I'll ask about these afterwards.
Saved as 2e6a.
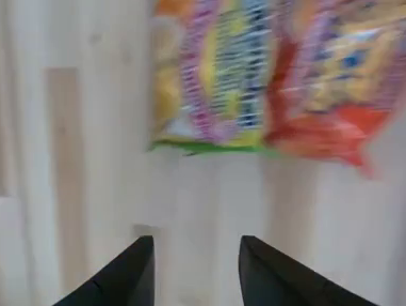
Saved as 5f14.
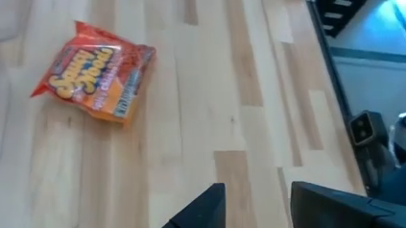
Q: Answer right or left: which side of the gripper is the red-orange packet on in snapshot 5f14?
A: Left.
